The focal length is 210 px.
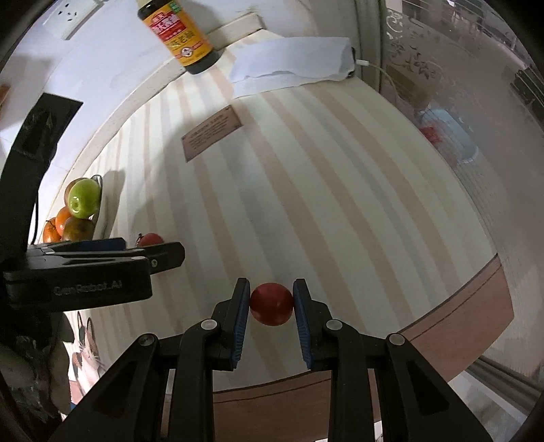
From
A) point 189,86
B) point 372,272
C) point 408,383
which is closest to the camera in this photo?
point 408,383

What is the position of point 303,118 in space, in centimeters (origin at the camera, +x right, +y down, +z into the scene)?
(3.1, -10.5, 17.3)

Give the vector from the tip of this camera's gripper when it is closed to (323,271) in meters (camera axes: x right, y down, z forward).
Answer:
(0.035, -0.009, 0.010)

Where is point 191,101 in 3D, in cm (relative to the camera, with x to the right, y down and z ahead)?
(-11.2, -18.2, 23.9)

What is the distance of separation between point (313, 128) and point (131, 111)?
0.369 metres

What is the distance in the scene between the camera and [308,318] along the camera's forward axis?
0.081 meters

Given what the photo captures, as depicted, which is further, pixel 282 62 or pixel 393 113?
pixel 282 62

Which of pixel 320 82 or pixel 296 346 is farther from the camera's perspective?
pixel 320 82

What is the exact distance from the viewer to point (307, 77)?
17.5 centimetres

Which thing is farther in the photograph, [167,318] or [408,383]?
[167,318]

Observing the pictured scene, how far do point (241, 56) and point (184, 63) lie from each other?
118 mm

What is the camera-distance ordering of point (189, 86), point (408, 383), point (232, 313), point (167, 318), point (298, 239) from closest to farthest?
point (408, 383)
point (232, 313)
point (298, 239)
point (167, 318)
point (189, 86)

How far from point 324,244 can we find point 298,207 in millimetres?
34

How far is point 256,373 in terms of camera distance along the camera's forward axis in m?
0.134

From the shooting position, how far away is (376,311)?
0.397 feet

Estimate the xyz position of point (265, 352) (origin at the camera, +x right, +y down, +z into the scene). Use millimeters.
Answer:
(-4, 90, 137)

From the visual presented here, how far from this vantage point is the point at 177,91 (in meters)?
0.265

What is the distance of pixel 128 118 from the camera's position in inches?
12.02

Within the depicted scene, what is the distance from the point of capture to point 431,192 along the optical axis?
0.124 metres

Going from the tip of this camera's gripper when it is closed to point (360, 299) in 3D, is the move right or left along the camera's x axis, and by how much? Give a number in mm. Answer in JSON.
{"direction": "right", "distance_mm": 59}

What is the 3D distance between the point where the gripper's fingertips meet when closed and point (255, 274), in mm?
28

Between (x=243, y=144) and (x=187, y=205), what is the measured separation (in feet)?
0.260

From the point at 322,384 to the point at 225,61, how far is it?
0.417 metres

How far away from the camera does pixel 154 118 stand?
0.866 feet

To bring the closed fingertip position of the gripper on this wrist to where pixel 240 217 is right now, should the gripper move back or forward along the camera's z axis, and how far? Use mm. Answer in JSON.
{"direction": "forward", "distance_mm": 40}

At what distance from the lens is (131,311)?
18.8 cm

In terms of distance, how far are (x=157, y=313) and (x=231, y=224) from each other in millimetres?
119
